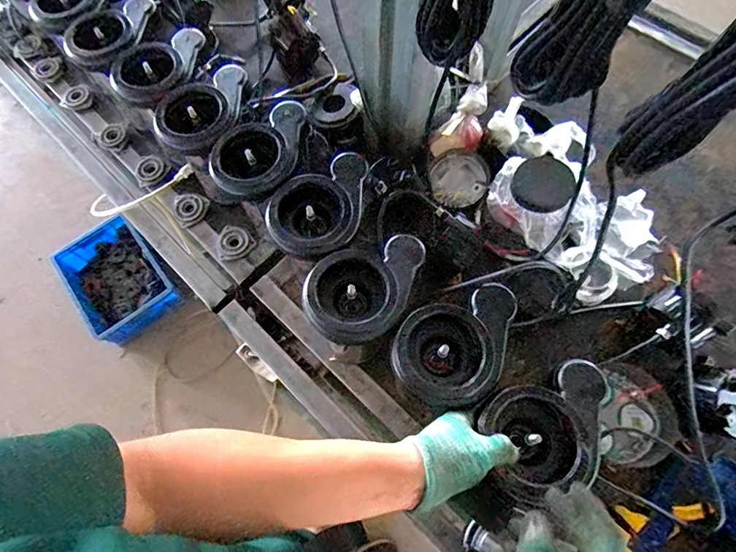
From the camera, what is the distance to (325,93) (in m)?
0.800

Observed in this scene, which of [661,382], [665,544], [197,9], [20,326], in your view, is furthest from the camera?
[20,326]

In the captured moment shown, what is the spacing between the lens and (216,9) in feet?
3.099

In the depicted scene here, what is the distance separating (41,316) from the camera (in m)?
1.467

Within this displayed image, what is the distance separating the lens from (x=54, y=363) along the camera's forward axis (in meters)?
1.456

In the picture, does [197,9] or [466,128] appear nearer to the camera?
[466,128]

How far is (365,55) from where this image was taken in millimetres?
602

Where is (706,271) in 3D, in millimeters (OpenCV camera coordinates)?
(559, -6, 715)

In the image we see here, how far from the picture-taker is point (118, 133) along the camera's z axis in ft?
2.611

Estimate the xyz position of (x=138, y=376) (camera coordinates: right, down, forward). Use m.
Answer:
(-0.820, 0.358, 1.451)

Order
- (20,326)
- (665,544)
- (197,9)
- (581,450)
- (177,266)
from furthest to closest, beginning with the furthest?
(20,326) > (197,9) > (177,266) > (665,544) > (581,450)

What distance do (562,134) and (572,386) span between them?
451 mm

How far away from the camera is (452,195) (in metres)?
0.759

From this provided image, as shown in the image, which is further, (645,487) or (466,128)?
(466,128)

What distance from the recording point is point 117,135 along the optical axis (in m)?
0.798

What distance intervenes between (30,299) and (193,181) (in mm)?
1171

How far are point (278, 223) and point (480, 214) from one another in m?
0.362

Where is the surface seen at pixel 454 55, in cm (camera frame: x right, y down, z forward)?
(9.5, -24.5, 46.7)

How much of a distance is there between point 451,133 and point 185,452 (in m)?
0.639

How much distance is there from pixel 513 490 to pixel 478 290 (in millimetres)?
219

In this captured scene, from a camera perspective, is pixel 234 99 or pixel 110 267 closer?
pixel 234 99

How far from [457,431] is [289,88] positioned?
730 millimetres

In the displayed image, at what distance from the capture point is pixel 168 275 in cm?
138.7
